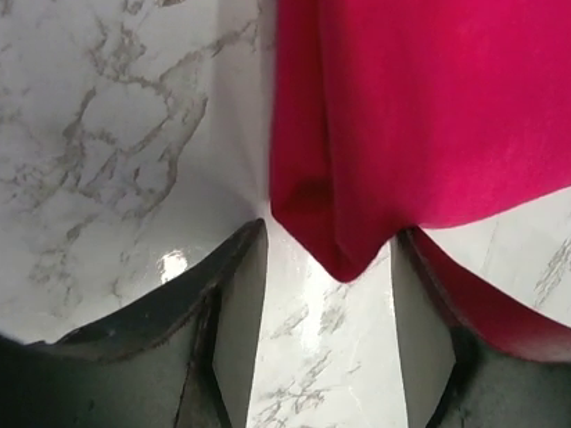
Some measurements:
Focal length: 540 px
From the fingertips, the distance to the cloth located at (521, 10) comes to 3 in.
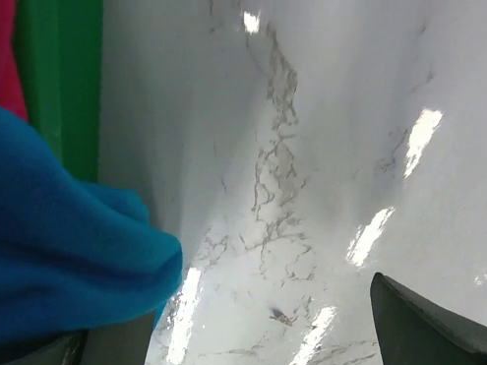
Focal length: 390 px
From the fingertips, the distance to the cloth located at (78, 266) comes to 3 in.
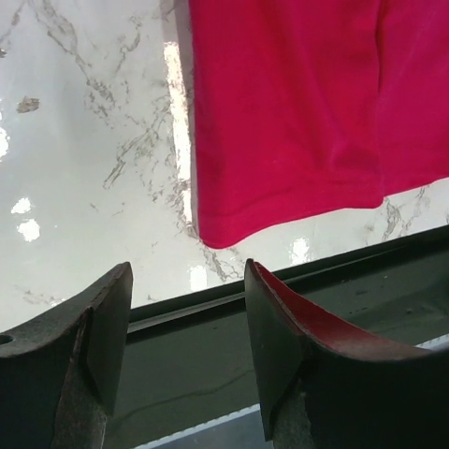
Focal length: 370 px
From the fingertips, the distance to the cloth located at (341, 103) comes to 5 in.
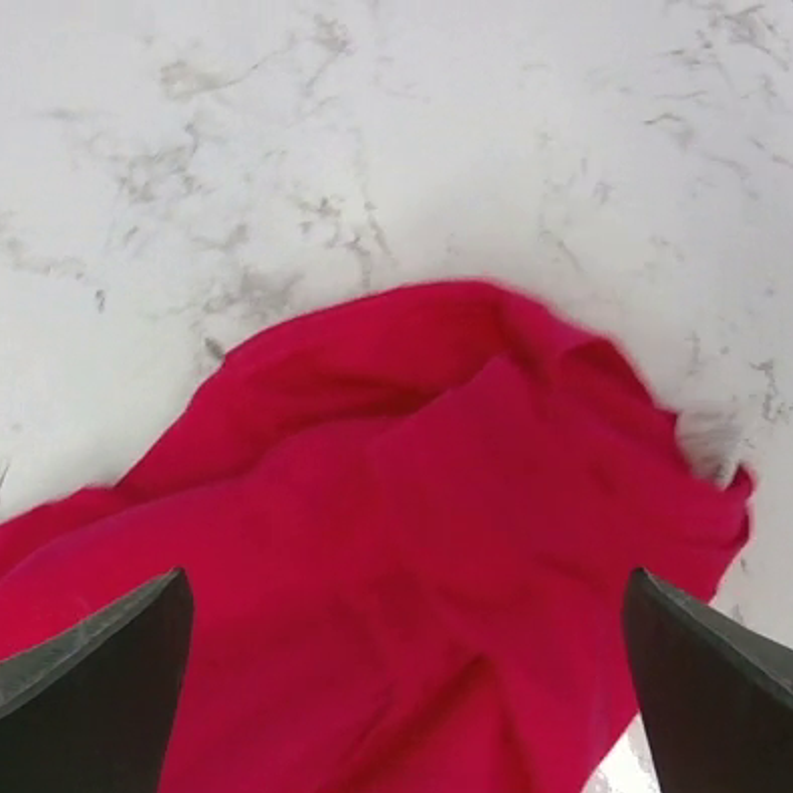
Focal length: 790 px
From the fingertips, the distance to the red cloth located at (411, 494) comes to 5 in.
